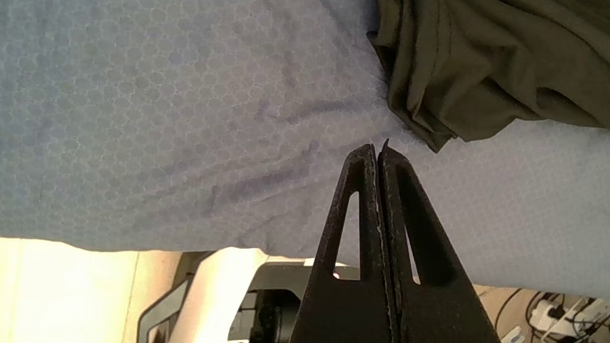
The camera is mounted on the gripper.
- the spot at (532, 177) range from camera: 0.311 m
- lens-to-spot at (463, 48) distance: 0.227 m
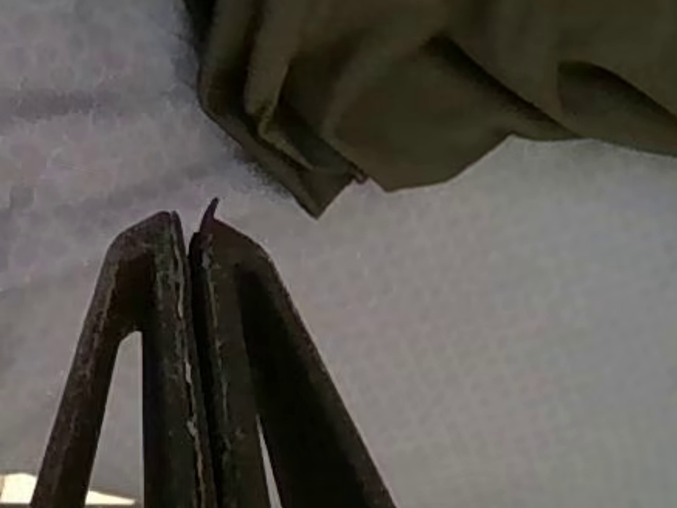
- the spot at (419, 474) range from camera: 0.384 m
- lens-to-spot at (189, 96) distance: 0.269 m
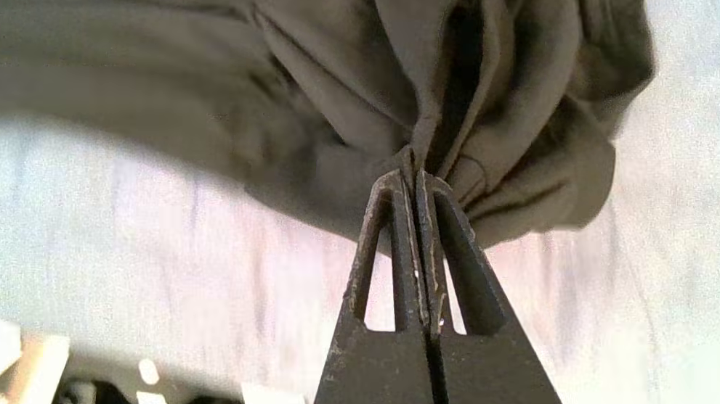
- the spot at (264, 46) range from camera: 0.284 m
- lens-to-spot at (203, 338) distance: 0.319 m
